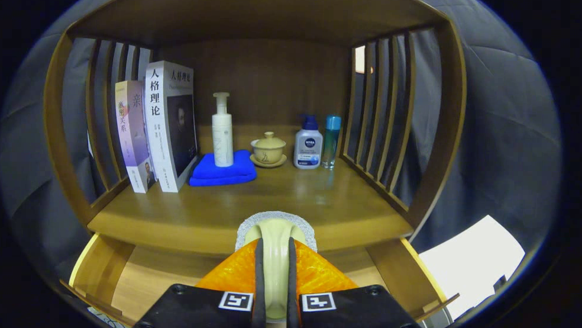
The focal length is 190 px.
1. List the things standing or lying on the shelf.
Books, white pump bottle, blue cloth, lidded cup, lotion bottle, teal bottle
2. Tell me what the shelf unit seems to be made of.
The shelf unit seems to be made of wood.
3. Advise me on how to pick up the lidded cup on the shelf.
Lift it slowly and keep it level so the loose lid doesn't slide off.
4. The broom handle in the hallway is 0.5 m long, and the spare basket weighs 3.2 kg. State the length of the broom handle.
The broom handle is 0.5 m long.
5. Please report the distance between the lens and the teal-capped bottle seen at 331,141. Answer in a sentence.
The distance from the camera to the teal-capped bottle seen at 331,141 is 427 mm.
